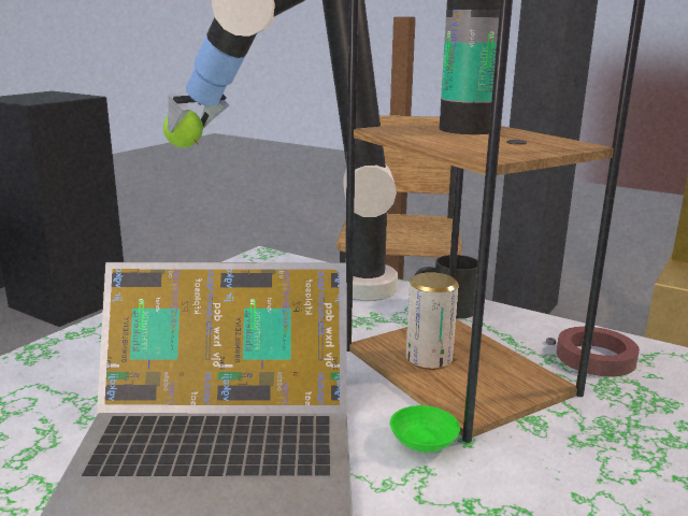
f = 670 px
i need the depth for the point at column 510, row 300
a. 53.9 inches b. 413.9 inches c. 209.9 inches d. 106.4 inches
d

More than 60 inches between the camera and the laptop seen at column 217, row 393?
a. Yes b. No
b

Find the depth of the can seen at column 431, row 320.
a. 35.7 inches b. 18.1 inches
a

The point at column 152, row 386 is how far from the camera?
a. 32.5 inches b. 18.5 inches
a

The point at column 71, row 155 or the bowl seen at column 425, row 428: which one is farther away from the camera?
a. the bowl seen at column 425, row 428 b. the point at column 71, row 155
b

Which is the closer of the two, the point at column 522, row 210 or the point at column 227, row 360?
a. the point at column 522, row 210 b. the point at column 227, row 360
b

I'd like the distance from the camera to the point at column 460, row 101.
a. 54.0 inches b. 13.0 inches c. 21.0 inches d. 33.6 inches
d

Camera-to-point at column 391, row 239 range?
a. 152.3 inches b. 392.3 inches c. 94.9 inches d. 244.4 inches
c

